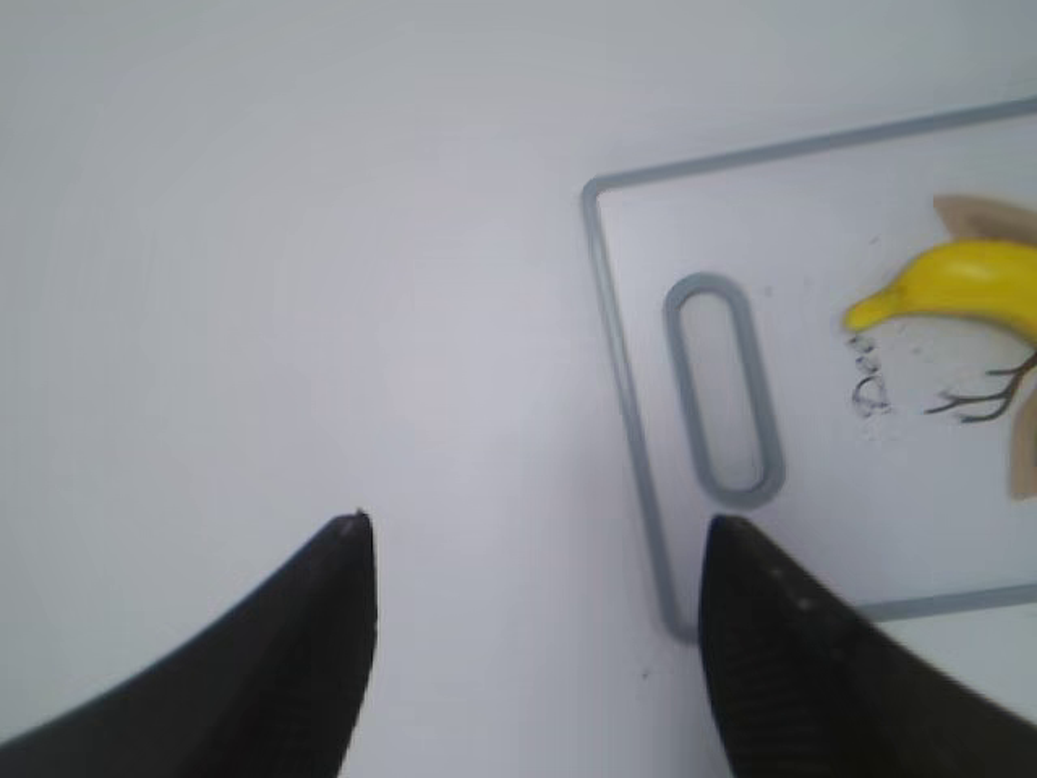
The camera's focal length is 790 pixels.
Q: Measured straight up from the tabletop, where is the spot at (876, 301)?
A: It's 1.8 cm up.
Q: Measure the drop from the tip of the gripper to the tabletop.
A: The tips are 25.4 cm up.
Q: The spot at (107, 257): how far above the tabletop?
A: It's 0.0 cm up.
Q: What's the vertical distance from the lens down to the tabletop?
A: It's 37.6 cm up.
